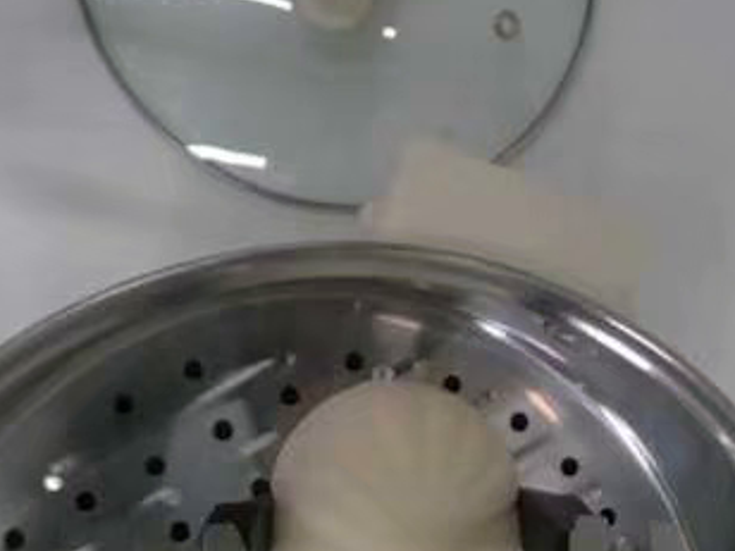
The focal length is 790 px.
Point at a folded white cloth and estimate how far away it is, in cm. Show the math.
Position in the image: (507, 213)
Endpoints: (389, 184), (645, 263)
Apparent size = √((645 - 389)² + (263 - 184)²) = 268 px
Physical size ≈ 8.0 cm
Depth = focal length × physical size / apparent size = 790 × 8.0 / 268 = 23.6 cm
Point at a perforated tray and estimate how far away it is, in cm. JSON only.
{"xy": [87, 535], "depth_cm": 25.4}
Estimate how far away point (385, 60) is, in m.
0.428
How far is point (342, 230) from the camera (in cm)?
42.5
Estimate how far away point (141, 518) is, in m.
0.257
